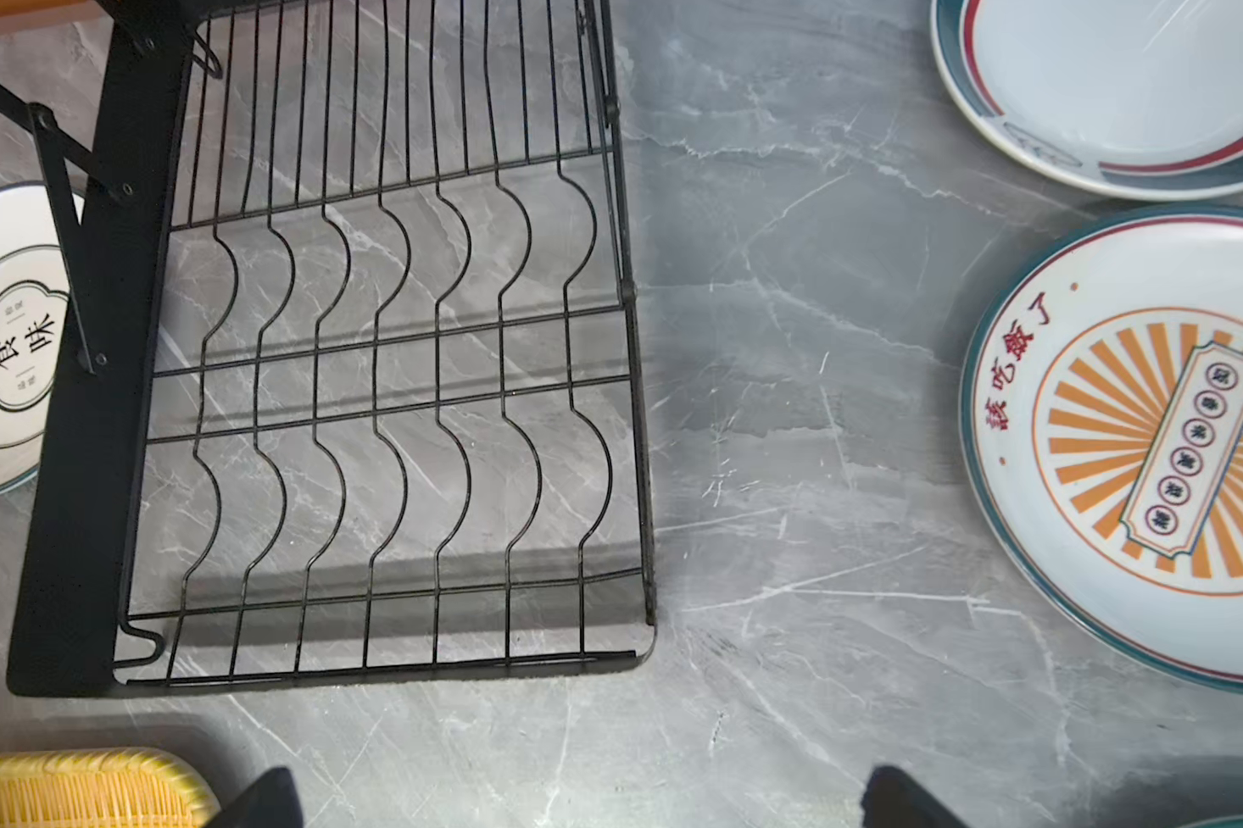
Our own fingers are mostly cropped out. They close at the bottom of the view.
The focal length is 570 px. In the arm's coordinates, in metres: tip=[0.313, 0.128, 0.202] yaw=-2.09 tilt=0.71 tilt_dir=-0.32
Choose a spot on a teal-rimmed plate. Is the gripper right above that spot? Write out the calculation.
Teal-rimmed plate: at (1190, 389)
Going straight down, the gripper lands at: (651, 682)
Error right in the image ≈ 0.254 m
Error up in the image ≈ 0.128 m
Image right, in the arm's axes = (cos(yaw), sin(yaw)) = (cos(-2.09), sin(-2.09)) = (-0.496, -0.868)
Image up, in the arm's axes = (-sin(yaw), cos(yaw)) = (0.868, -0.496)
Move = error right * image right + error up * image up = 0.254 * (-0.496, -0.868) + 0.128 * (0.868, -0.496) = (-0.015, -0.284) m
New position = tip + move = (0.313, 0.128) + (-0.015, -0.284) = (0.298, -0.156) m
Distance to move = sqrt((-0.015)^2 + (-0.284)^2) = 0.284 m
Lined up (within 0.02 m)? 0.284 >= 0.02, so no
